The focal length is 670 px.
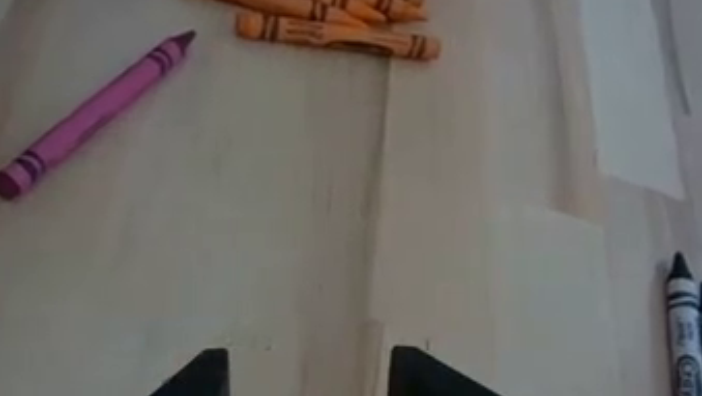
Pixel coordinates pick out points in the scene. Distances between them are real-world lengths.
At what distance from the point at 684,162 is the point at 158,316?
0.240 meters

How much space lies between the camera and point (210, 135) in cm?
22.3

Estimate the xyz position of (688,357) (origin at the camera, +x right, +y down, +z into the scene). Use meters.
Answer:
(0.114, 0.055, 0.247)

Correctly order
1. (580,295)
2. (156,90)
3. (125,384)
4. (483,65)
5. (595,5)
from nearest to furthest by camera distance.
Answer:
(125,384)
(156,90)
(580,295)
(483,65)
(595,5)

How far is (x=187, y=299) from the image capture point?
189mm

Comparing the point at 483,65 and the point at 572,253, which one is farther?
the point at 483,65

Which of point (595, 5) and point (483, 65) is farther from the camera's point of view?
point (595, 5)

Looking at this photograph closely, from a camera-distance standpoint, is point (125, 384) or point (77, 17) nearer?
point (125, 384)

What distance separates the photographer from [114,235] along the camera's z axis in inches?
7.47

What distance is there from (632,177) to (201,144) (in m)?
0.179

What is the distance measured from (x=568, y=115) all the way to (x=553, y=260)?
0.076 meters

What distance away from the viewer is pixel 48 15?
222 mm

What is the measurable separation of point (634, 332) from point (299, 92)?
5.75 inches

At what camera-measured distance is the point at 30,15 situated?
219mm

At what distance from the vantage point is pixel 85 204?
191 millimetres

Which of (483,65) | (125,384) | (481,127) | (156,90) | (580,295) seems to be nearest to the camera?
(125,384)

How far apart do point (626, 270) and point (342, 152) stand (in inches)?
4.54

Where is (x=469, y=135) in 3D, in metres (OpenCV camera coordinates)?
(0.043, -0.023, 0.272)

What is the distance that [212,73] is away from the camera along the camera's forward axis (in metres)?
0.238

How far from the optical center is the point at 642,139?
1.026ft

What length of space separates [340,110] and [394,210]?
4.3 centimetres

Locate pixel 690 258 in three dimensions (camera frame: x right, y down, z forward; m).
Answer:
(0.130, 0.024, 0.285)

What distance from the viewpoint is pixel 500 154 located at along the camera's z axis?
27.3 cm
